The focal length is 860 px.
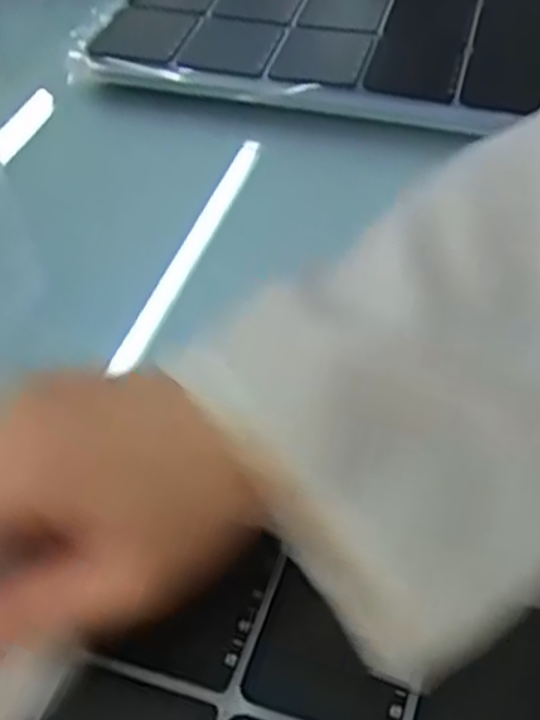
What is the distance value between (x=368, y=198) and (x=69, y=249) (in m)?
1.060

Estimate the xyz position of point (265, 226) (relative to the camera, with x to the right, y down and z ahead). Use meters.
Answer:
(-0.003, -0.084, 0.540)

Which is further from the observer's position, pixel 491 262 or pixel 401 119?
pixel 401 119

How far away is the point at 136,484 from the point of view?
243 millimetres

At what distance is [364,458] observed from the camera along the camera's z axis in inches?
9.68

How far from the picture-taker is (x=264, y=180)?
0.512 meters

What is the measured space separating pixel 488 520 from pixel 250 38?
362 mm

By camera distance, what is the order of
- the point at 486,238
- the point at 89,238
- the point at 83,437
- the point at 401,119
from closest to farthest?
the point at 83,437 → the point at 486,238 → the point at 401,119 → the point at 89,238

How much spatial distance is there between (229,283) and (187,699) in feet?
1.136

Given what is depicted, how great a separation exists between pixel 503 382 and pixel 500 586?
0.062 m

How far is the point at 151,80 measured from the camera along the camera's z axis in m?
0.466

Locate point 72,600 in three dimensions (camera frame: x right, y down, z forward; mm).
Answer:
(-56, 69, 256)

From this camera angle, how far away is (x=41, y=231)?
56.71 inches

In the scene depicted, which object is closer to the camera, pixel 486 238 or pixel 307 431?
pixel 307 431

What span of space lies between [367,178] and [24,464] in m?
0.308

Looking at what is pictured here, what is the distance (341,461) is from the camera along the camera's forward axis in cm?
24.5

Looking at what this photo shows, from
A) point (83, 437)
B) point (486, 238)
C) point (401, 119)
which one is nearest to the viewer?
point (83, 437)

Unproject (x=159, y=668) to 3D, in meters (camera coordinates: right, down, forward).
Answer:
(-0.034, 0.095, 0.274)

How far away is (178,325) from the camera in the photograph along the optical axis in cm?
61.1

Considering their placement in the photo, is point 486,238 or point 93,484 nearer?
point 93,484

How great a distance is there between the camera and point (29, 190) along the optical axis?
135.7 cm

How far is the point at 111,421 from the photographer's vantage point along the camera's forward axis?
0.243 metres

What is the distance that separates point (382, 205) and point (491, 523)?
0.279 meters
